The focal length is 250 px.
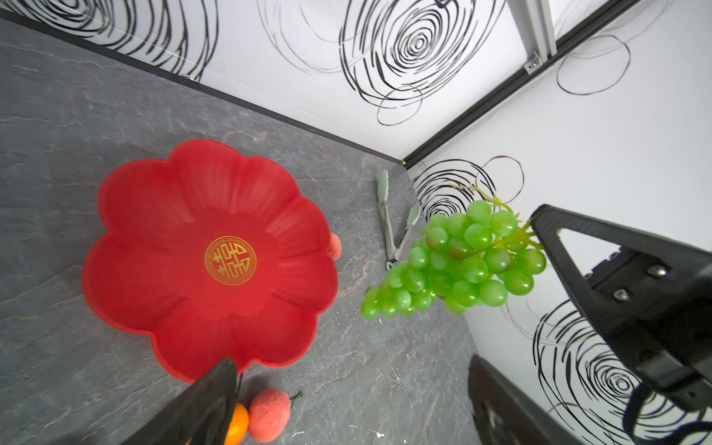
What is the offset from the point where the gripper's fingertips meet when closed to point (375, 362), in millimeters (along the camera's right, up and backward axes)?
(36, -157, -306)

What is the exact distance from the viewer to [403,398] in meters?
0.410

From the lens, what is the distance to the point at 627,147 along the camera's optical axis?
1.697 feet

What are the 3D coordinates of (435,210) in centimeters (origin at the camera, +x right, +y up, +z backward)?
(26.5, 4.3, -79.8)

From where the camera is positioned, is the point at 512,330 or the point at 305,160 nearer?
the point at 305,160

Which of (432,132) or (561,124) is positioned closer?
(561,124)

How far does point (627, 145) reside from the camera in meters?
0.517

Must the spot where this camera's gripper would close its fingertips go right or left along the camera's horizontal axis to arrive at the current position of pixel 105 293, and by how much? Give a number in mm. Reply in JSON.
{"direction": "left", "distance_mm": 189}

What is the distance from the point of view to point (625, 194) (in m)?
0.517

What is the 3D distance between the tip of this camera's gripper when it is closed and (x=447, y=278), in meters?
0.110

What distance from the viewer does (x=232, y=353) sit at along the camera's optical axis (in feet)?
0.792

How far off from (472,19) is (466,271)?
20.62 inches

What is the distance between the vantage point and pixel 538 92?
2.039 feet

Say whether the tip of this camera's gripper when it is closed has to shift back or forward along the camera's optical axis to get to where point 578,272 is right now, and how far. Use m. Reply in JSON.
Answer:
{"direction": "forward", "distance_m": 0.069}

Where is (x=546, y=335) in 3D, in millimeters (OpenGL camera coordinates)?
(468, -250, -601)

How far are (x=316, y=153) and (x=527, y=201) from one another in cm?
53.9

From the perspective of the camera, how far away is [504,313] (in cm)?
66.2

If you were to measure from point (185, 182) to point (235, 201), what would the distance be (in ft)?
0.211

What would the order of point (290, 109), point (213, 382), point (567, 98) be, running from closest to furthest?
point (213, 382) < point (290, 109) < point (567, 98)

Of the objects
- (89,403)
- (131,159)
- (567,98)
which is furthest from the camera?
(567,98)

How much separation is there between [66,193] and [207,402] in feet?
0.929

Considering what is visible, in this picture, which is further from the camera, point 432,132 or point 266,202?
point 432,132

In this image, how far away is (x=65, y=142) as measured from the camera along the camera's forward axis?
24.5 centimetres

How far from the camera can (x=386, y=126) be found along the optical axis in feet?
2.182

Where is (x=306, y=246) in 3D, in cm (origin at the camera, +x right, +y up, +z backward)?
(-6.8, -2.9, -36.5)

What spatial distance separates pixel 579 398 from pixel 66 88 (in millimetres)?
1000

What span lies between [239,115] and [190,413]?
1.420 feet
